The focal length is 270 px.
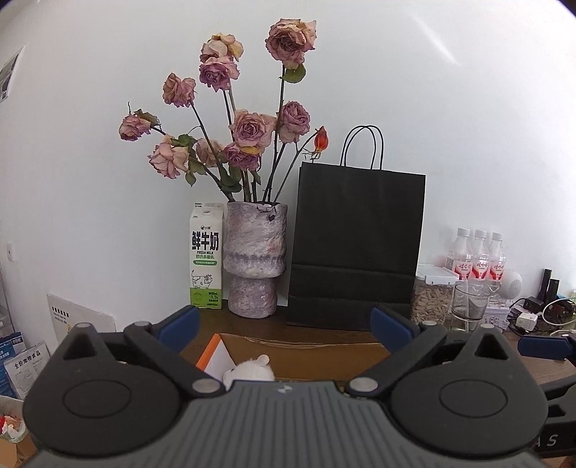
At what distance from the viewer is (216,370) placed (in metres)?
0.285

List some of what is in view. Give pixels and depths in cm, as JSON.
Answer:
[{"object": "toy", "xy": [252, 369], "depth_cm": 27.0}]

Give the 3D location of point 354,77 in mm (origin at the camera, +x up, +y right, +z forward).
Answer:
(393, 165, 547)

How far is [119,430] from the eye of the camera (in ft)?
0.120

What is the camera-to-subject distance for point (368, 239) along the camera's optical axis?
1.640ft

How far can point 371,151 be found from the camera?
562mm

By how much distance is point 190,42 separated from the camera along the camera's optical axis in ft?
1.857

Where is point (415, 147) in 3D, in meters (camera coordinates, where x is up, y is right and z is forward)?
(0.221, 0.308, 0.558)

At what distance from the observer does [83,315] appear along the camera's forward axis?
742 millimetres

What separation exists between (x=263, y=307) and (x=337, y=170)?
1.035 ft

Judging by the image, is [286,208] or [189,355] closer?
[189,355]

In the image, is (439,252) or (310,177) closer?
(310,177)

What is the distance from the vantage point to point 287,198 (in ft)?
1.949

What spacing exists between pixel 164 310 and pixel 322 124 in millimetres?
643

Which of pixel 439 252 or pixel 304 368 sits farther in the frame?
pixel 439 252

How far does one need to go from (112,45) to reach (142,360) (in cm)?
101.8

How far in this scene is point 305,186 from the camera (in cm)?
50.5

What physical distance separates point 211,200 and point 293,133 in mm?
290
